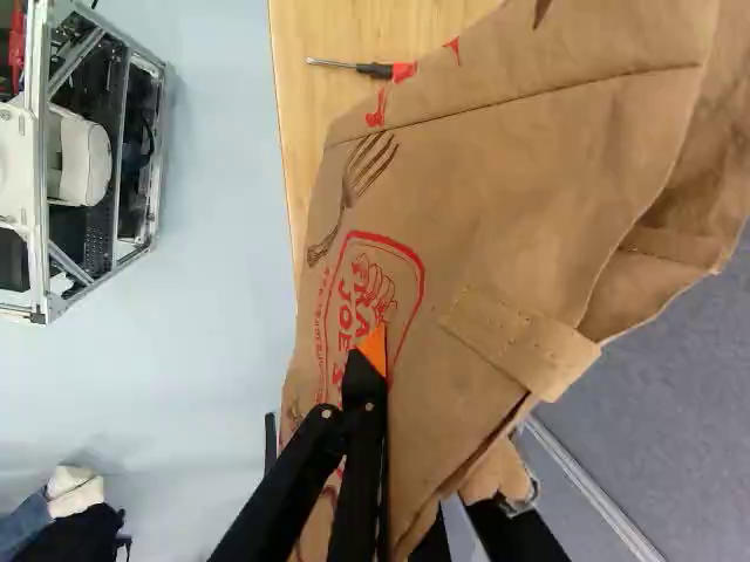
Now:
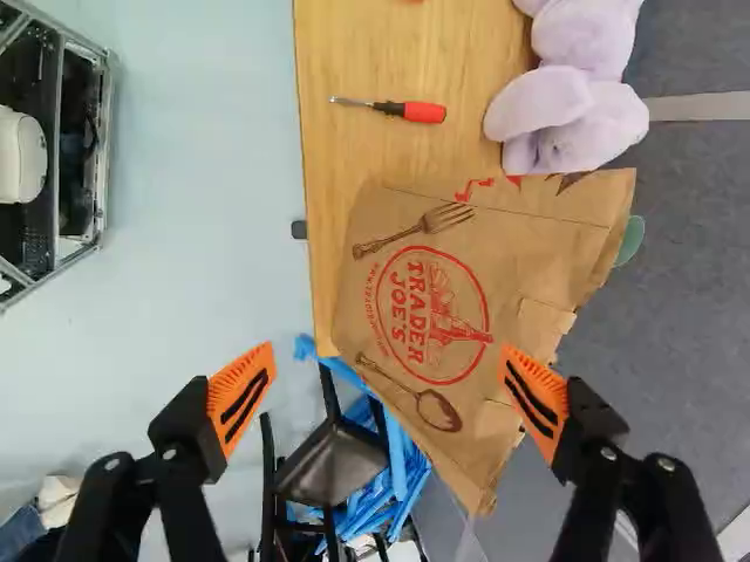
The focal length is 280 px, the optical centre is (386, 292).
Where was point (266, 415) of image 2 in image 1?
[271, 415]
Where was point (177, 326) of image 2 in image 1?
[184, 321]
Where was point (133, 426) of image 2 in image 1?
[142, 420]
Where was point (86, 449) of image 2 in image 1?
[97, 441]
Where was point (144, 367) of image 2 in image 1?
[153, 361]
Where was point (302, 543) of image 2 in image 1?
hidden
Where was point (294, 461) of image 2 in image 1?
hidden
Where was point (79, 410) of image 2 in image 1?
[90, 401]
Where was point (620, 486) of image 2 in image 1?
on the gripper
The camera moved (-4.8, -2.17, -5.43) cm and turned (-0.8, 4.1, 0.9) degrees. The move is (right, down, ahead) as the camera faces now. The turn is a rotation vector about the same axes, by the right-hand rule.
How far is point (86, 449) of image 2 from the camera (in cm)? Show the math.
In image 1: (97, 441)
Lens distortion: too large to triangulate
Estimated depth ≈ 118.6 cm
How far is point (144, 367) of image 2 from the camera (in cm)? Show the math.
In image 1: (153, 361)
Lens distortion: small
With the camera's turn undone = (153, 361) rotated by (0.8, -4.1, -0.9) degrees = (119, 365)
Parallax in x = 119 - 144 = -25 px
Pixels from centre = 119 - 386 = -267 px
Depth = (focal length × move right - pixels from centre × move ahead) / parallax = (280 × (-4.8) - (-267) × (-5.43)) / (-25) = (-1344 - 1449.81) / (-25) = -2793.81 / (-25) = 111.8 cm
